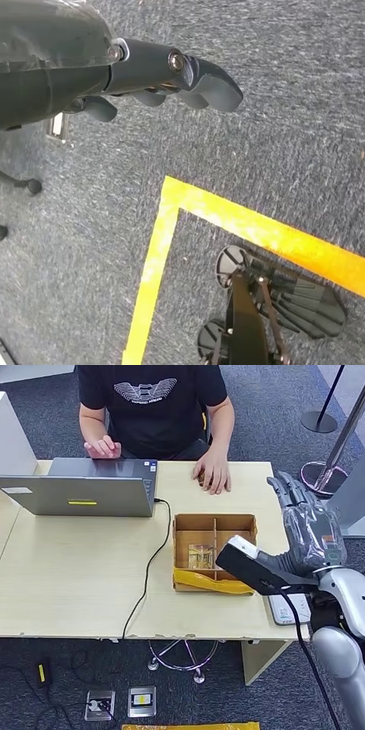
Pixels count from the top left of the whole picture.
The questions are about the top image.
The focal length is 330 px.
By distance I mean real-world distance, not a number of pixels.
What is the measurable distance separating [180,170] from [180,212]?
0.102m

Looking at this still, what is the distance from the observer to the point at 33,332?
129.1 cm

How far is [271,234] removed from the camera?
0.666 m

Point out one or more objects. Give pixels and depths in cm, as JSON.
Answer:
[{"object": "carpeted floor", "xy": [326, 136], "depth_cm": 59.9}]

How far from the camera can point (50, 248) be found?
116.8cm

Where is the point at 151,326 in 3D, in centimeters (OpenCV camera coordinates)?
(-8.6, 39.8, 89.3)

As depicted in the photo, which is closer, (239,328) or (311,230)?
(239,328)

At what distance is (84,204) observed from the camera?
1.030m

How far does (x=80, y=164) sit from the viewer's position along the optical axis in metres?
1.027

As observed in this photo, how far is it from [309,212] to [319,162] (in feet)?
0.300

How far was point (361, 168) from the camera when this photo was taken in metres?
0.572

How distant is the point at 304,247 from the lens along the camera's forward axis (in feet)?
2.061

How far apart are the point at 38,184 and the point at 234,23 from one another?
0.885 meters

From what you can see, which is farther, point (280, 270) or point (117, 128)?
point (117, 128)

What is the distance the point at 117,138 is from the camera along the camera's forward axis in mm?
918

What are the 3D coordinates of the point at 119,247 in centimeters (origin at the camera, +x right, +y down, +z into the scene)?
(-18.8, 19.1, 94.9)

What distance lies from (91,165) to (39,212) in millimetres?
371

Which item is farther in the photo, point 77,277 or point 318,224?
point 77,277
